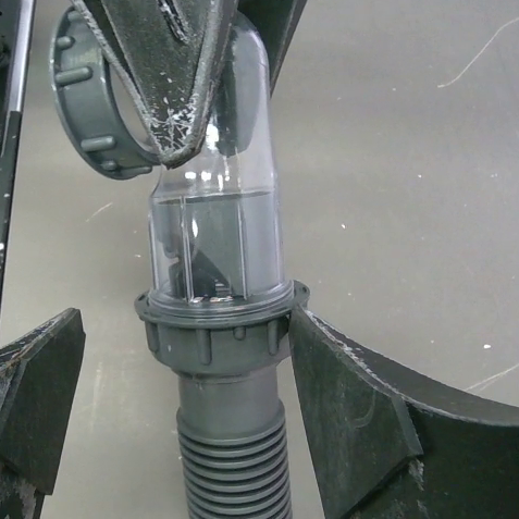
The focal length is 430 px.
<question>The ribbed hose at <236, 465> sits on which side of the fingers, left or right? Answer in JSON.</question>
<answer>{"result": "right"}</answer>
